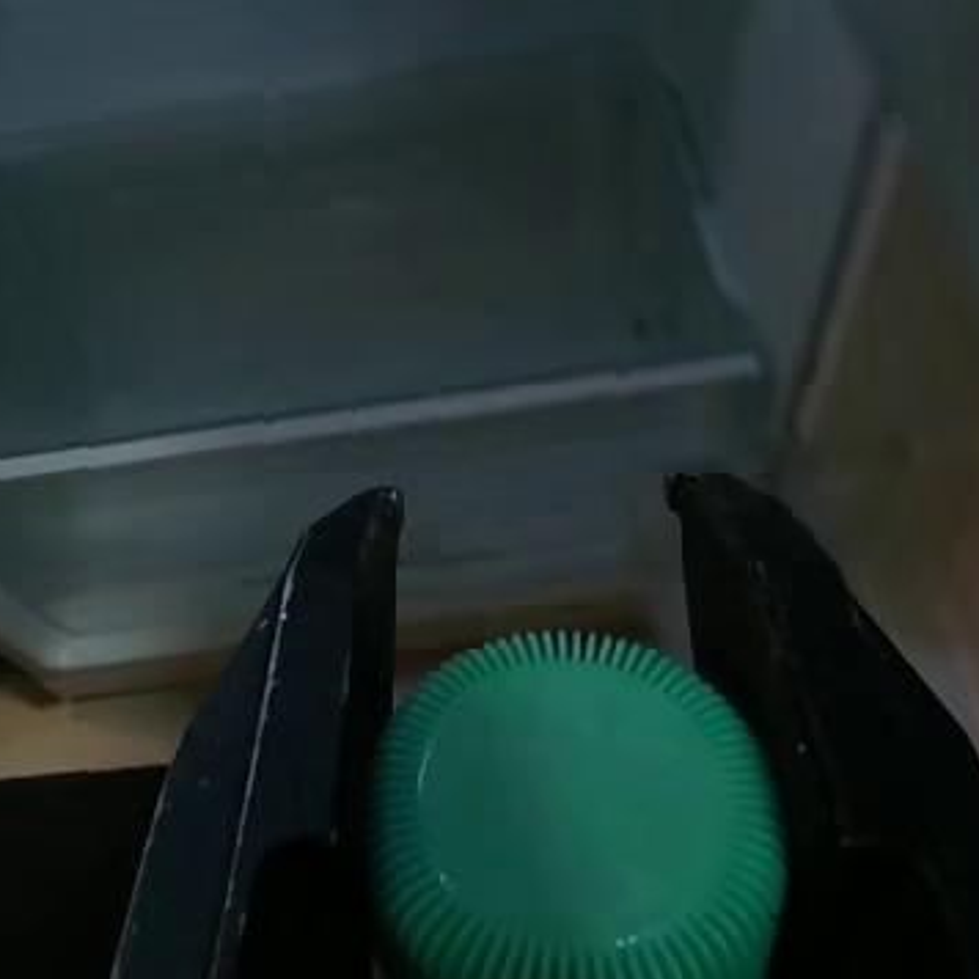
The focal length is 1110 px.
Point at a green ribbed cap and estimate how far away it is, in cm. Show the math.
Pixel: (578, 834)
Endpoints: (372, 816), (776, 816)
Span in pixels = 776 − 372 = 404 px
True span ≈ 2.7 cm
Distance from the camera = focal length × true span / span in pixels = 1110 × 2.7 / 404 = 7.4 cm
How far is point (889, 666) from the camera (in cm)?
8.0
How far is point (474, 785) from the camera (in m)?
0.074
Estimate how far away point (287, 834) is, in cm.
6.8
